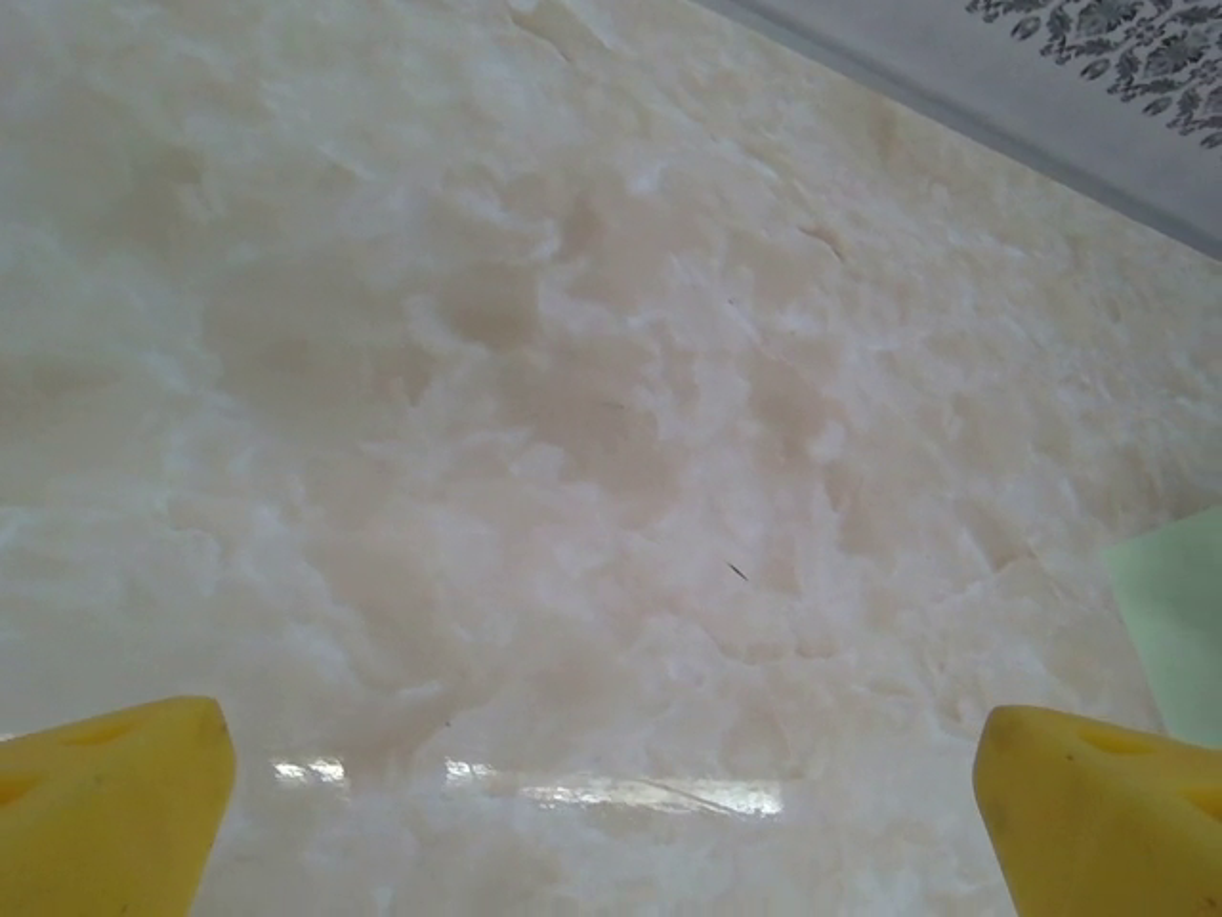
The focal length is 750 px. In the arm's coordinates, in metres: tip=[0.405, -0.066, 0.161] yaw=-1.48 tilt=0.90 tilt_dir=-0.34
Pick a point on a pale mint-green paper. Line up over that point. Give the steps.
Pale mint-green paper: at (1165, 572)
Going straight down, the gripper lands at: (363, 731)
Error right in the image ≈ 0.407 m
Error up in the image ≈ 0.084 m
Image right, in the arm's axes = (cos(yaw), sin(yaw)) = (cos(-1.48), sin(-1.48)) = (0.091, -0.996)
Image up, in the arm's axes = (-sin(yaw), cos(yaw)) = (0.996, 0.091)
Move = error right * image right + error up * image up = 0.407 * (0.091, -0.996) + 0.084 * (0.996, 0.091) = (0.121, -0.398) m
Target = tip + move = (0.405, -0.066) + (0.121, -0.398) = (0.526, -0.464) m
Length of the move = sqrt(0.121^2 + (-0.398)^2) = 0.416 m
Lined up before the move (within 0.02 m)? 0.416 >= 0.02, so no
